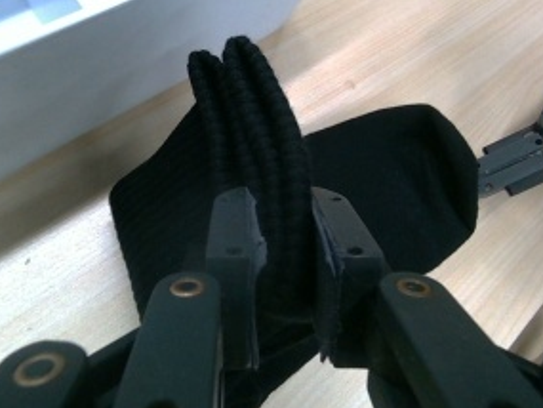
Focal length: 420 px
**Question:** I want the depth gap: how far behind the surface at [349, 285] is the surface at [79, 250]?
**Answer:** 8 cm

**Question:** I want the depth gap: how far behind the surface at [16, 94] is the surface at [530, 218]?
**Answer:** 14 cm

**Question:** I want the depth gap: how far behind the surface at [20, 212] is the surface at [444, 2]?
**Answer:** 11 cm

